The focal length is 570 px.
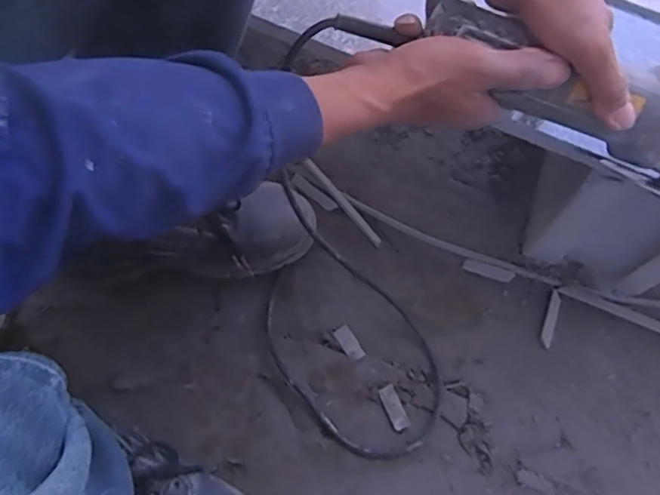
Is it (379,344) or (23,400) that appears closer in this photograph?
(23,400)

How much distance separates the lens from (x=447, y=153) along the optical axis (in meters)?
0.763

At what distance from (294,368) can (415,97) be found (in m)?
0.336

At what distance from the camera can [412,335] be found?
0.629 metres

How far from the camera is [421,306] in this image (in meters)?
0.645

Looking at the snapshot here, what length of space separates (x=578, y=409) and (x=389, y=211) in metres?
0.306

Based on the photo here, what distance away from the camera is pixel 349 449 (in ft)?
1.883

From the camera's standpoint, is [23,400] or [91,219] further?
[91,219]

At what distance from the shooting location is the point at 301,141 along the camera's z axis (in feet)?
1.140

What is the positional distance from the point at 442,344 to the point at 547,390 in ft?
0.390

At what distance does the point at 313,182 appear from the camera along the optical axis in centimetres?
71.2

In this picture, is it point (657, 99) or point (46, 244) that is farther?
point (657, 99)

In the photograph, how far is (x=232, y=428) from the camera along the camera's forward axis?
0.570 meters

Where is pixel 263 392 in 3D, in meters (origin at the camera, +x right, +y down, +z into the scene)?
(-0.069, 0.150, 0.595)

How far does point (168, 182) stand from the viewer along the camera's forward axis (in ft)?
0.978

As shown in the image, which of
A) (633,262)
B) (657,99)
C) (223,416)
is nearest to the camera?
(657,99)

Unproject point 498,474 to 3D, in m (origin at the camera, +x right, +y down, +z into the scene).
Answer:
(0.173, 0.233, 0.589)

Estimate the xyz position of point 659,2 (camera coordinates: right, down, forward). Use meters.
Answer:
(0.346, -0.257, 0.602)

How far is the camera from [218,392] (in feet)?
1.925

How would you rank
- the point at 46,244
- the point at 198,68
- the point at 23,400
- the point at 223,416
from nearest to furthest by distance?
the point at 23,400 → the point at 46,244 → the point at 198,68 → the point at 223,416

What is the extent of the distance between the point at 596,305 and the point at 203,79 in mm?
528

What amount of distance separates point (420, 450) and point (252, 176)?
37.2 cm

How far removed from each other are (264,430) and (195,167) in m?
0.349
